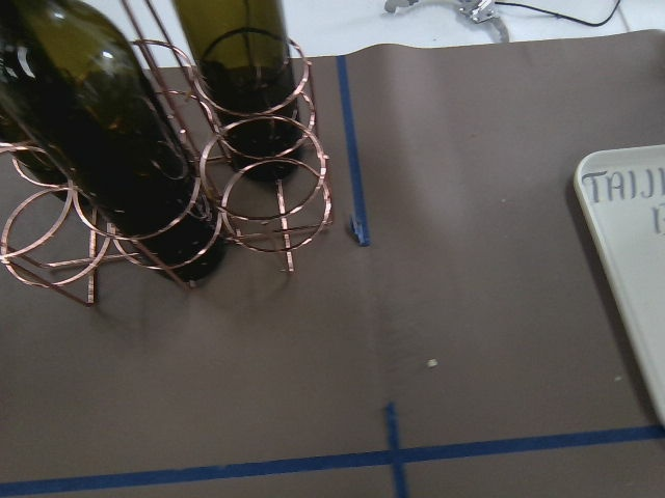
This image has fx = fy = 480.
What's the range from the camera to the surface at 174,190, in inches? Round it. 12 in
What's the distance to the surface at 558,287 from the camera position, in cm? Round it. 41 cm
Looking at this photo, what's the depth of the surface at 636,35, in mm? 517 mm
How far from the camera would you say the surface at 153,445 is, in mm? 375 mm
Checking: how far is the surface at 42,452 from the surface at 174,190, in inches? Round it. 9 in
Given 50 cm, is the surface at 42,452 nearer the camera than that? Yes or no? Yes
